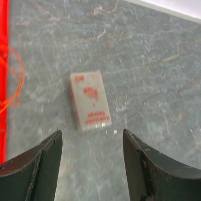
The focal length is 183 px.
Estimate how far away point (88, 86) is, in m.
0.36
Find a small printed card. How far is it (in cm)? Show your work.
Position in the image: (89, 99)
Edges: (83, 72), (95, 128)
Apparent size = sqrt((95 - 83)^2 + (128 - 72)^2) = 57 px
Real size: about 11.1 cm
Depth = focal length * real size / apparent size = 183 * 11.1 / 57 = 35.6 cm
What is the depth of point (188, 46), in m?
0.60
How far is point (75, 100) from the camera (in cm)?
33.9
